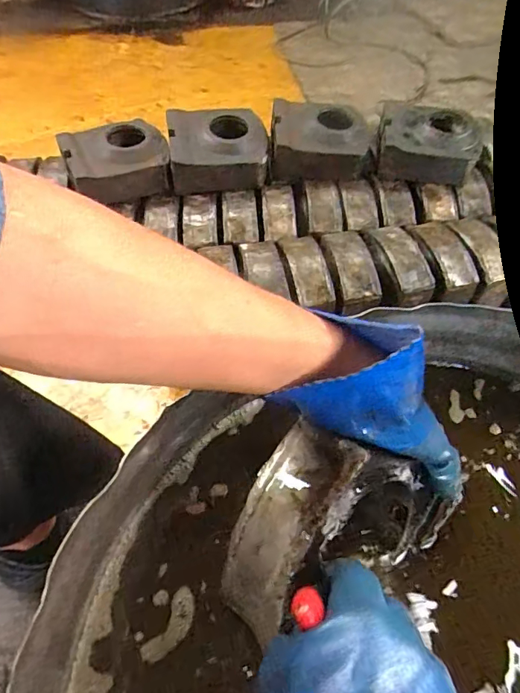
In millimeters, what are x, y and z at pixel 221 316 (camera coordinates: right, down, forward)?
(-20, -16, 248)

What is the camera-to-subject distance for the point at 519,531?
410 mm

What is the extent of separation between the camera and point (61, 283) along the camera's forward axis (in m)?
0.20

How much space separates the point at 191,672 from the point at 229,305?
0.923 feet

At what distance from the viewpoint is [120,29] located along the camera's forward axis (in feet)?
6.35

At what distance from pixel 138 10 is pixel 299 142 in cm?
144.3

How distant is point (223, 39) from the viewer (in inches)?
68.89

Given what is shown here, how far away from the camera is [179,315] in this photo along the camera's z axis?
23.5cm

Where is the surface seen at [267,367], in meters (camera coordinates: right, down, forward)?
(0.004, 0.012, 0.272)

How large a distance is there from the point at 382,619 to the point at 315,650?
0.04 meters

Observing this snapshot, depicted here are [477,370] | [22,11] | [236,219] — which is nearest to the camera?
[477,370]

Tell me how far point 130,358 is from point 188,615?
24.5cm

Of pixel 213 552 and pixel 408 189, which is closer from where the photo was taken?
pixel 213 552

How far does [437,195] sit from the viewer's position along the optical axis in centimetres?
92.1

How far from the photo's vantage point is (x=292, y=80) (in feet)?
5.39

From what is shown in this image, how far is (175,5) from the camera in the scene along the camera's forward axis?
190.6 cm

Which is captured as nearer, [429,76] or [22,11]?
[429,76]

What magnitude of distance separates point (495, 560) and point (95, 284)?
1.285 ft

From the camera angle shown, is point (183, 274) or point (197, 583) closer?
point (183, 274)

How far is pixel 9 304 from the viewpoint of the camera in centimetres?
19.9

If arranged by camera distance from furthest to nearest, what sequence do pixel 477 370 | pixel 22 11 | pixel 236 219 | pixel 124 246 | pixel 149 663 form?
pixel 22 11 → pixel 236 219 → pixel 477 370 → pixel 149 663 → pixel 124 246

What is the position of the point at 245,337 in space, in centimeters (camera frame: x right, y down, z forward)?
(-0.8, -0.5, 25.6)

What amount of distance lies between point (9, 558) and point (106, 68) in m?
1.63
